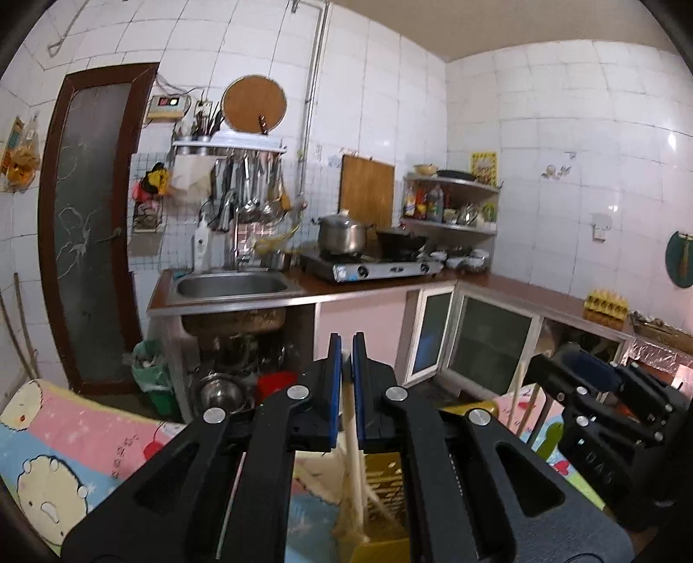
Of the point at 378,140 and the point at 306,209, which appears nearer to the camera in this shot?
the point at 306,209

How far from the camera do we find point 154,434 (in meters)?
0.246

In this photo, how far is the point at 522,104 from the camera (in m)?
1.399

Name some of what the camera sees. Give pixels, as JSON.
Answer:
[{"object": "white wall tiles", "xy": [563, 130]}]

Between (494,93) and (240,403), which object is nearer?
(240,403)

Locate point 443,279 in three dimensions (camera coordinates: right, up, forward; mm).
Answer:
(555, -20, 1470)

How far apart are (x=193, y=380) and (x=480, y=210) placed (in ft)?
6.847

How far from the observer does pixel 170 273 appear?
3.520 feet

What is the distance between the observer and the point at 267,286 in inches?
41.73

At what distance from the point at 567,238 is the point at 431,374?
4.279ft

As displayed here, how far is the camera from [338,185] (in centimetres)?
158.4

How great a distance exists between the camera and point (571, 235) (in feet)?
4.241

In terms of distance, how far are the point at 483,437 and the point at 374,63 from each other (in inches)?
85.51

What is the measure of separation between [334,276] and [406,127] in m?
1.414

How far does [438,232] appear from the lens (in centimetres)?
213.3

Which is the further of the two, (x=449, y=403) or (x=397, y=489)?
(x=449, y=403)

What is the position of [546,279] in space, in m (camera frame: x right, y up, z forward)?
(1.382, -0.024, 1.477)

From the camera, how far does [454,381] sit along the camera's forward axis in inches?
58.77
